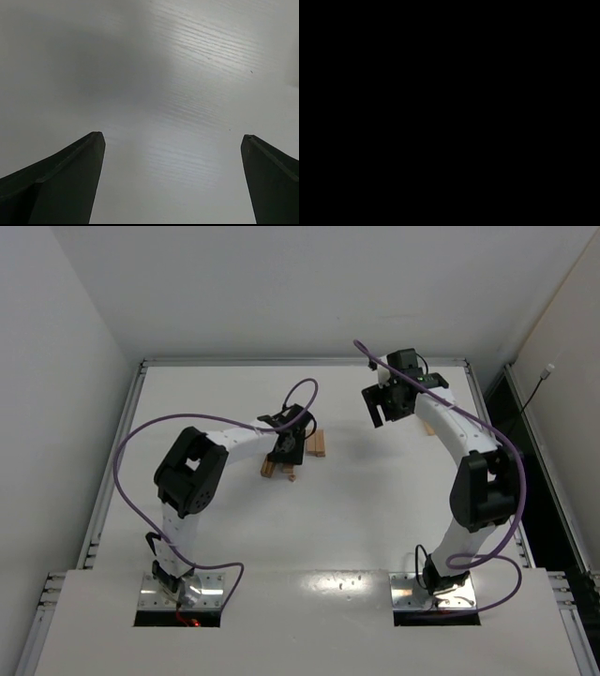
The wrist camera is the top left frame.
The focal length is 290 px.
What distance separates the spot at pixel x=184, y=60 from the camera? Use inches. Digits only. 10.8
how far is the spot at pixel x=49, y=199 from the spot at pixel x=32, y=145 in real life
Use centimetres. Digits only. 22.4
